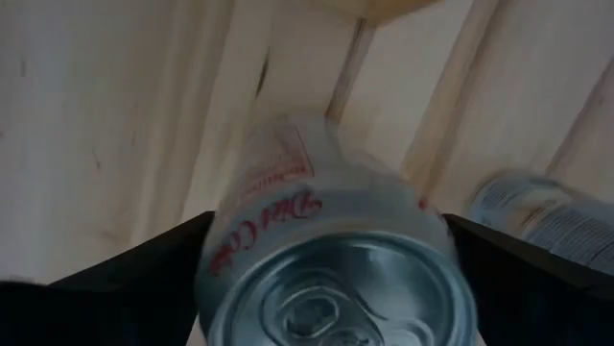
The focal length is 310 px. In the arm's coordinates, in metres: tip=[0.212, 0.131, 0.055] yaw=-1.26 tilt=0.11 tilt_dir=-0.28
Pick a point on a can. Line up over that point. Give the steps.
Can: pixel (329, 272)
Spot straight below the gripper: (337, 230)
Error right in the image: about -0.008 m
Error up in the image: about 0.008 m, after correcting for the viewing angle (in raw pixels, the point is below the landing spot)
Image right, in the arm's axes = (cos(yaw), sin(yaw)) = (cos(-1.26), sin(-1.26)) = (0.306, -0.952)
Image up, in the arm's axes = (-sin(yaw), cos(yaw)) = (0.952, 0.306)
Move = error right * image right + error up * image up = -0.008 * (0.306, -0.952) + 0.008 * (0.952, 0.306) = (0.005, 0.010) m
Goal = tip + move = (0.212, 0.131) + (0.005, 0.010) = (0.217, 0.141) m
Length of the move = sqrt(0.005^2 + 0.010^2) = 0.011 m
Lined up before moving (within 0.02 m)? 0.011 < 0.02, so yes
